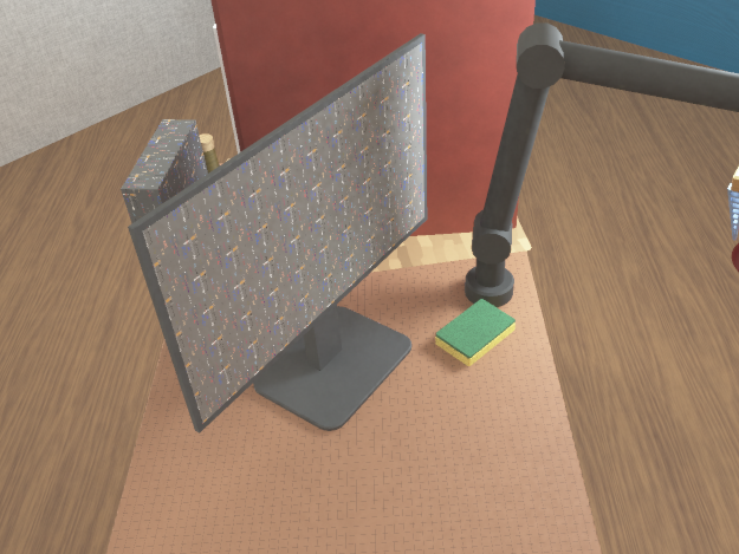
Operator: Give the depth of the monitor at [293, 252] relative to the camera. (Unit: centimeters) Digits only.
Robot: 101.8
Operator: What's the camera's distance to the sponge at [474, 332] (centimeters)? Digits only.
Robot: 123.3
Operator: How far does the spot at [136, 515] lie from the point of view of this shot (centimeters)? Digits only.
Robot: 105.1
